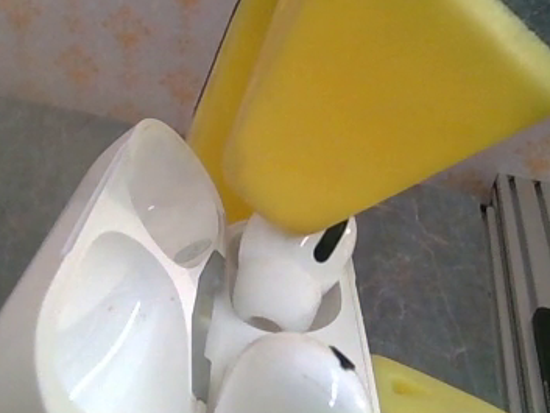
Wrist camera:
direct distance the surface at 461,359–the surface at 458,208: 21 centimeters.
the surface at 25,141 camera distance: 67 centimeters.
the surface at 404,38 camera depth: 7 centimeters.
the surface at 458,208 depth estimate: 66 centimeters.
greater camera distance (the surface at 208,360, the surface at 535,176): The surface at 535,176.
